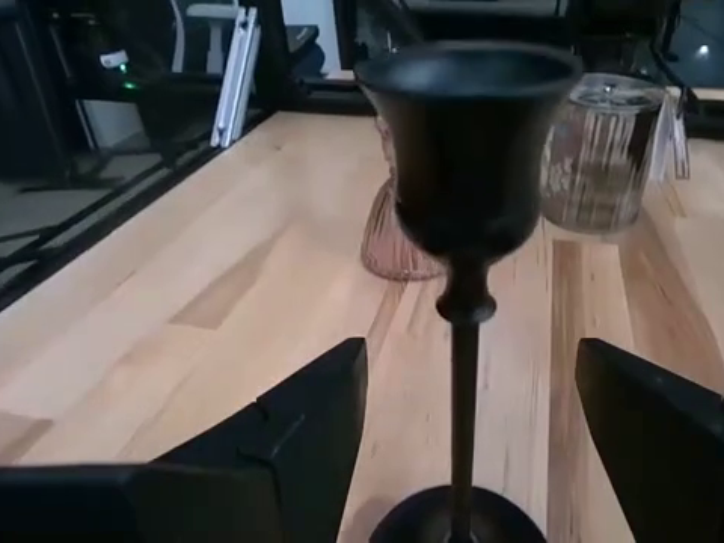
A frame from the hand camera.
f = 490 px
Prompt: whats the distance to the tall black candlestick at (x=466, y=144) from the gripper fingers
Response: Around 6.1cm

